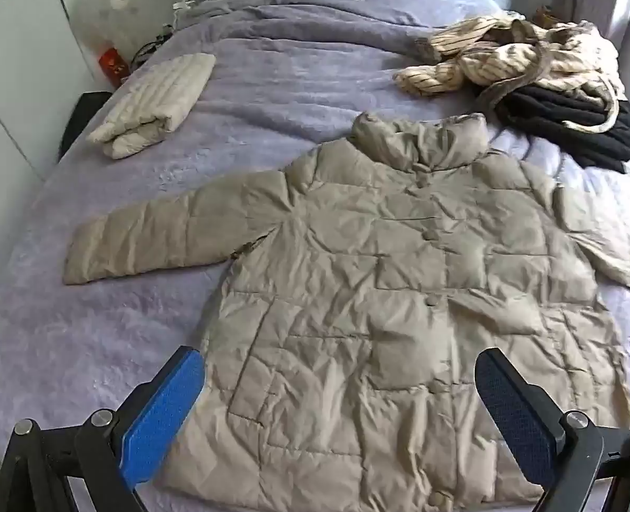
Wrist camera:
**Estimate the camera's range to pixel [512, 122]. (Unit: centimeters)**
52

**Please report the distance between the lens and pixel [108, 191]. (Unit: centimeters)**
58

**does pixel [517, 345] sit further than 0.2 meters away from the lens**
yes

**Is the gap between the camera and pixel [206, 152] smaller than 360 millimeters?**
no

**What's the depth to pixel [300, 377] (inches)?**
12

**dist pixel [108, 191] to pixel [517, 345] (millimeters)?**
772

